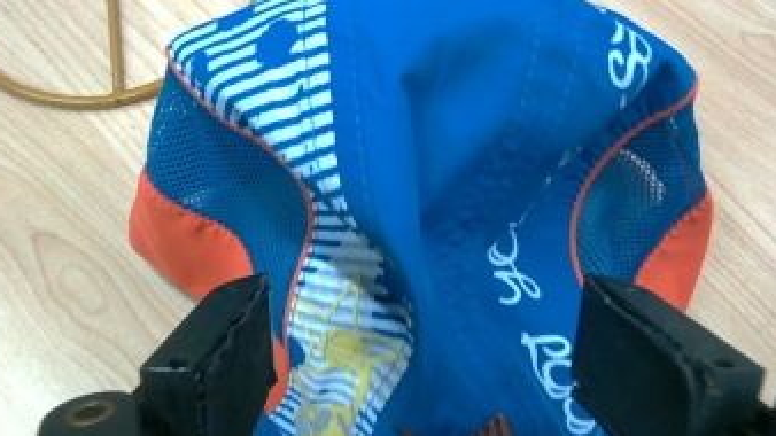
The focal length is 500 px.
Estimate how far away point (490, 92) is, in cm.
11.8
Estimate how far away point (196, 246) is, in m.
0.170
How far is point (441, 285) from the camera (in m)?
0.121
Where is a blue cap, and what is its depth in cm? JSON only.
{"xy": [437, 230], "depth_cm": 12.3}
